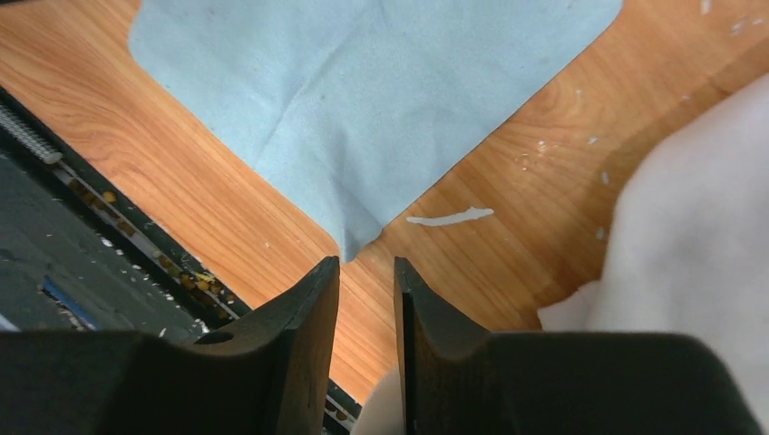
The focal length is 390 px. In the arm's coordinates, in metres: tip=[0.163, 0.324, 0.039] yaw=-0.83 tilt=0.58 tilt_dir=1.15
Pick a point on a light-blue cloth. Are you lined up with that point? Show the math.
Light-blue cloth: pixel (351, 91)
Spot straight below the gripper: (379, 245)
Gap right in the picture ≈ -0.009 m
Gap up in the picture ≈ 0.064 m
Picture right, in the arm's axes = (cos(yaw), sin(yaw)) = (cos(-0.83), sin(-0.83)) = (0.675, -0.738)
Picture up, in the arm's axes = (-sin(yaw), cos(yaw)) = (0.738, 0.675)
Move = gap right * picture right + gap up * picture up = -0.009 * (0.675, -0.738) + 0.064 * (0.738, 0.675) = (0.041, 0.050) m
Target = tip + move = (0.163, 0.324) + (0.041, 0.050) = (0.204, 0.374) m
Distance to move = sqrt(0.041^2 + 0.050^2) = 0.065 m
Lined up (within 0.02 m)? 0.065 >= 0.02, so no
